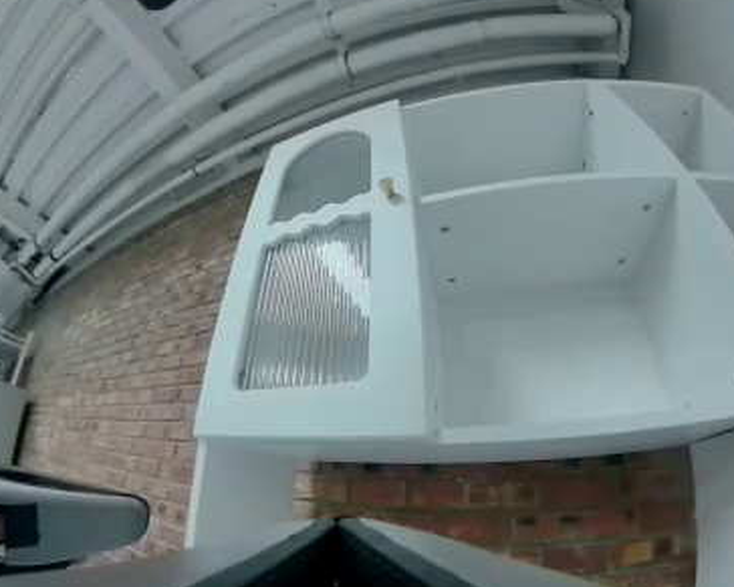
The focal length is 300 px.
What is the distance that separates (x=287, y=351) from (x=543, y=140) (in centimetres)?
71.6

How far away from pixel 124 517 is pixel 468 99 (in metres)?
0.796

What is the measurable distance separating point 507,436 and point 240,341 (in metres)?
0.338

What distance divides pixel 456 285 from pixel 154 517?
99.3 cm

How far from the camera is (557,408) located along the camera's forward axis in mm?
440

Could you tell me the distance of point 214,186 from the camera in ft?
4.933

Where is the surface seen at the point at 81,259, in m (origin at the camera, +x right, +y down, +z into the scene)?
(-2.305, -0.407, 1.958)

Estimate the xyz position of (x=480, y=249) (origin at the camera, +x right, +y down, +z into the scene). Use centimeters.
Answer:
(18.8, -7.7, 50.4)

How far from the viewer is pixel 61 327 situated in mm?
1511

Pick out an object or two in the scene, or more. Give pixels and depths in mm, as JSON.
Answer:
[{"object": "cabinet door", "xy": [301, 295], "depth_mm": 409}, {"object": "open shelves", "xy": [563, 305], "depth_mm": 535}]

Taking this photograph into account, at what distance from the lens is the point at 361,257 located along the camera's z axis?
40.8 cm

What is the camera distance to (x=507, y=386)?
1.602 feet

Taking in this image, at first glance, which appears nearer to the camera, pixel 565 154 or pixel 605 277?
pixel 605 277

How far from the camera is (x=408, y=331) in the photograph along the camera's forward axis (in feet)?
1.024

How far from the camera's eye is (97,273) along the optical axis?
65.10 inches

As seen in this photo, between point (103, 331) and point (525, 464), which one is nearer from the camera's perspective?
point (525, 464)

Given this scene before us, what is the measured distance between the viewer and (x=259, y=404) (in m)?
0.322

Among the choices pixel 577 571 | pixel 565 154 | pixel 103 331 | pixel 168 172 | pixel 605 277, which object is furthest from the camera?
pixel 168 172
